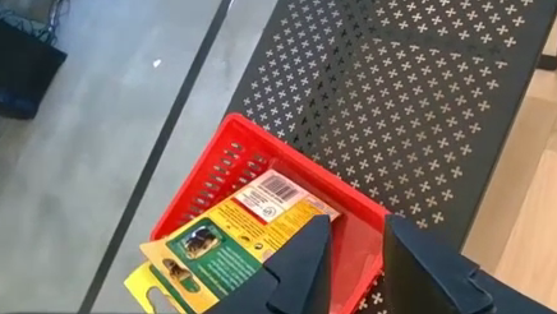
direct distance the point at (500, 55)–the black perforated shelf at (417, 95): 61 mm
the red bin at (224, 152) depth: 311 mm
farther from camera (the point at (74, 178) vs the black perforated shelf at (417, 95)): the point at (74, 178)
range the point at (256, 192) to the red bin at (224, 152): 38 mm
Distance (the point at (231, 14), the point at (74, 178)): 1131 mm
